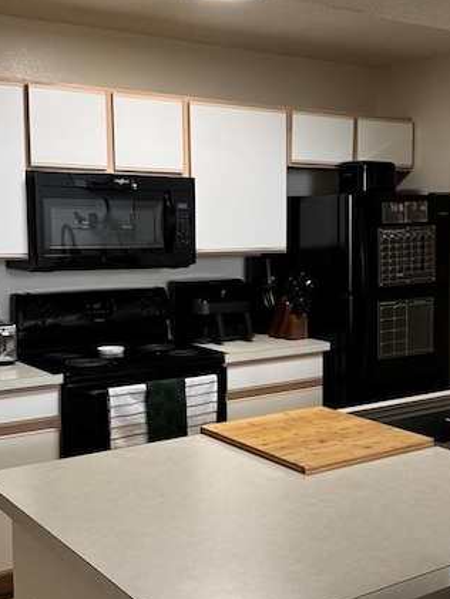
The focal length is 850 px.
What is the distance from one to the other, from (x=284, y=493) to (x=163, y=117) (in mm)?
2447

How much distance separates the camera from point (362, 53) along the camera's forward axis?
455 cm

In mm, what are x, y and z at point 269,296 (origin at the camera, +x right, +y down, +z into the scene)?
(240, -15, 4472)

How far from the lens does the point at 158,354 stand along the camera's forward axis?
3837mm

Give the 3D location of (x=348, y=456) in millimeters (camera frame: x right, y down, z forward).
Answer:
(302, 383, 2051)

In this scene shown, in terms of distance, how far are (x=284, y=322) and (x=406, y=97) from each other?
5.18 ft

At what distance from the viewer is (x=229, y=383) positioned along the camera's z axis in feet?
12.8

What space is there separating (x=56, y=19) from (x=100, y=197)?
0.85 meters

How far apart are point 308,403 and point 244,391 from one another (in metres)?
0.40

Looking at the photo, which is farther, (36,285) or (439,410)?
(36,285)

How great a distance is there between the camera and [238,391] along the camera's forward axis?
155 inches

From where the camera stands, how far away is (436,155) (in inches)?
182

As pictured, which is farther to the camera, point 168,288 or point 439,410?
point 168,288

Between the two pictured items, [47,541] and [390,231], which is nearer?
[47,541]

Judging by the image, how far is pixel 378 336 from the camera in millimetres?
4169

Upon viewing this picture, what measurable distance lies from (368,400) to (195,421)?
0.95 meters

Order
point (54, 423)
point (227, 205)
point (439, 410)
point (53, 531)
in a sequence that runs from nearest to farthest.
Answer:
point (53, 531) < point (439, 410) < point (54, 423) < point (227, 205)

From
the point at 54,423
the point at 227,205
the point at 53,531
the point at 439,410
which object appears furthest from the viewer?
the point at 227,205

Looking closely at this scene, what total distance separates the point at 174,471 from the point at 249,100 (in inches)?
115

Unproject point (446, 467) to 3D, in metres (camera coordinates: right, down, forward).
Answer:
(0.53, 0.41, 2.00)

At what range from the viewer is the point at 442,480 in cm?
190

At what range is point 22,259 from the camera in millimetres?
3700

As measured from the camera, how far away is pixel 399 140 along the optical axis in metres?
4.68
